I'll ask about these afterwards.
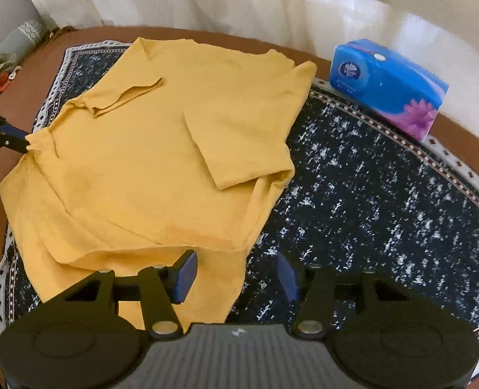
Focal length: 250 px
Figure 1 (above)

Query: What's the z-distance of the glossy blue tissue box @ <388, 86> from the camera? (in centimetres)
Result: roughly 19.5 cm
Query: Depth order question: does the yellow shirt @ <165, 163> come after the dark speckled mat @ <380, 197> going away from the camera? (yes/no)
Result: yes
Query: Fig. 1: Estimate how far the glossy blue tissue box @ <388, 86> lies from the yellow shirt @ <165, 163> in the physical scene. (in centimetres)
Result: roughly 23.2 cm
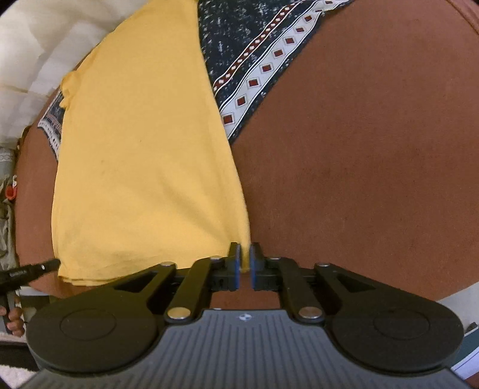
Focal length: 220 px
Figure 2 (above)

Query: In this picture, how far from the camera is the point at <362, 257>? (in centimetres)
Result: roughly 13.3 cm
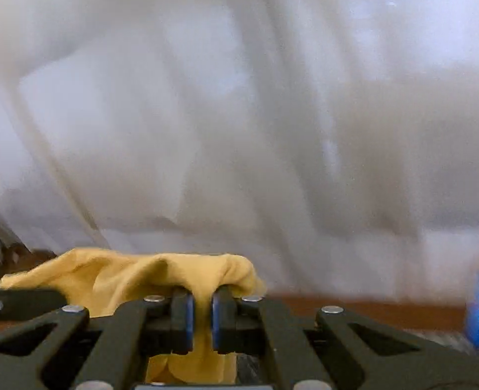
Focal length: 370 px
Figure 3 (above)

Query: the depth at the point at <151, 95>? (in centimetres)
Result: roughly 51.4 cm
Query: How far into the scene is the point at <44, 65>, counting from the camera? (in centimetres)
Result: roughly 55.0 cm
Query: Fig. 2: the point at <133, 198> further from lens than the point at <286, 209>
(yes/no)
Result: yes
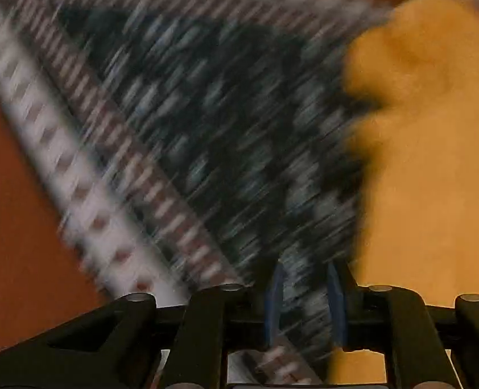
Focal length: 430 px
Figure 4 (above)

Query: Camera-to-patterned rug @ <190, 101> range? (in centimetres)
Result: roughly 23.3 cm
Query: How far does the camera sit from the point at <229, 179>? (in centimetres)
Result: roughly 22.1 cm
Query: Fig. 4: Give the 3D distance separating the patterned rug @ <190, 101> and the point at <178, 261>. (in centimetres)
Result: roughly 8.9 cm
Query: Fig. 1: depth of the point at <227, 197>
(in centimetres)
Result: roughly 20.3 cm
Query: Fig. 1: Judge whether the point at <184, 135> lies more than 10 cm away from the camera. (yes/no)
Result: yes
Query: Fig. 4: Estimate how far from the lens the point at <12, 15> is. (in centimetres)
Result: roughly 24.3 cm
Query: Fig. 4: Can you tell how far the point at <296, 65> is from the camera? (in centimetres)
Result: roughly 24.8 cm
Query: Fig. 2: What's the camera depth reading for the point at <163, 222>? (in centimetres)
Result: roughly 19.0 cm
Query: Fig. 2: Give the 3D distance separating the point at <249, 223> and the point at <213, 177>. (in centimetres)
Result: roughly 4.6 cm
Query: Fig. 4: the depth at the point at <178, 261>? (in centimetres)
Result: roughly 20.5 cm
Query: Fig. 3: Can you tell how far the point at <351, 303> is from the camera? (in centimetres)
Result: roughly 56.2 cm
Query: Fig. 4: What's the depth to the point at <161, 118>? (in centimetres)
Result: roughly 22.9 cm
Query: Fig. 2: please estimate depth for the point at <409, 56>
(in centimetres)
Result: roughly 13.5 cm
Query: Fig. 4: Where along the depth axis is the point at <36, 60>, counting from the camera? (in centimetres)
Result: roughly 23.3 cm
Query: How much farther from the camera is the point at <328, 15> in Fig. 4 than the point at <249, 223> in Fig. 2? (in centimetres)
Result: 9.8 cm
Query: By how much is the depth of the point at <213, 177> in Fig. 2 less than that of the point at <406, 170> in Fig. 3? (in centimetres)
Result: 23.8 cm
